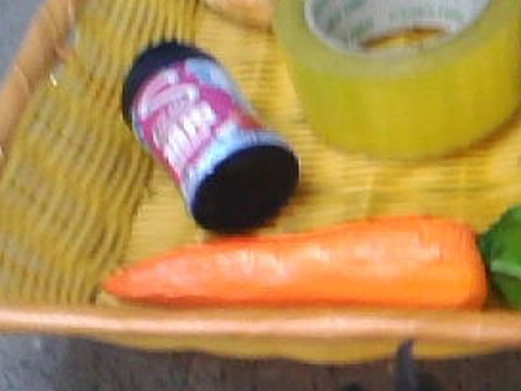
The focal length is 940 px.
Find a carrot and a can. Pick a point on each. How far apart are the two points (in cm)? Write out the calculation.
Carrot: at (405, 263), depth ≈ 32.7 cm
Can: at (234, 169), depth ≈ 35.9 cm
Gap across the image ≈ 7.2 cm
Depth gap = 35.9 − 32.7 = 3.2 cm
Total distance = √(gap across the image² + depth gap²) = √(7.2² + 3.2²) = 7.9 cm
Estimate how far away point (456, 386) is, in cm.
34.5
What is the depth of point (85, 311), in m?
0.29
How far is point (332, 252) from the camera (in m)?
0.34
